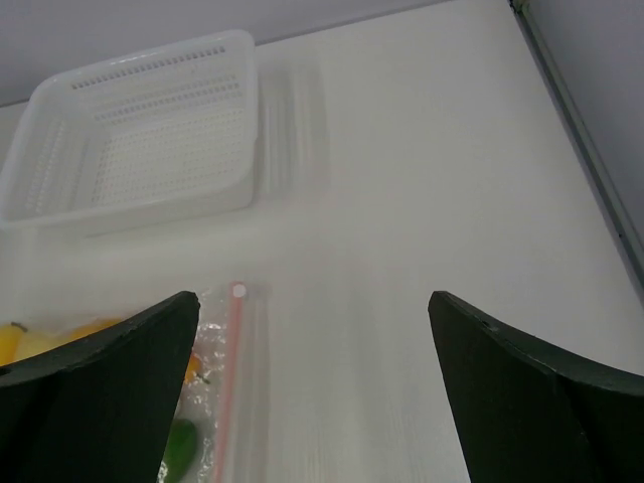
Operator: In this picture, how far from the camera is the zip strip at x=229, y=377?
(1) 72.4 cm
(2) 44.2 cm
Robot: 2
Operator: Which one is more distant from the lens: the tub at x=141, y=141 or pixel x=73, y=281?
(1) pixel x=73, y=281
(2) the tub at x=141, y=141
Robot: 2
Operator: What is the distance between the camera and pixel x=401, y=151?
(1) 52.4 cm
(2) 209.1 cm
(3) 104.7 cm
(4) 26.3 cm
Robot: 1
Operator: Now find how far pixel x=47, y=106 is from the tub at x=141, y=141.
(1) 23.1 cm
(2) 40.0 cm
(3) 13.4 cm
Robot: 3
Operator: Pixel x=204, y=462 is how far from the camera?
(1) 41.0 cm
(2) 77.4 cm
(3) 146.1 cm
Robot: 1
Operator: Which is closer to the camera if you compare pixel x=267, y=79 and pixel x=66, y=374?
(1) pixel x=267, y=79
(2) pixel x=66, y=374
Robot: 2
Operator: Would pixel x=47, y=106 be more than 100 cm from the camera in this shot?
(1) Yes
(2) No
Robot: 2
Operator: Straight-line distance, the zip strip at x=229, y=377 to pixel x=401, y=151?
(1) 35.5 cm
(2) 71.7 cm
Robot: 1
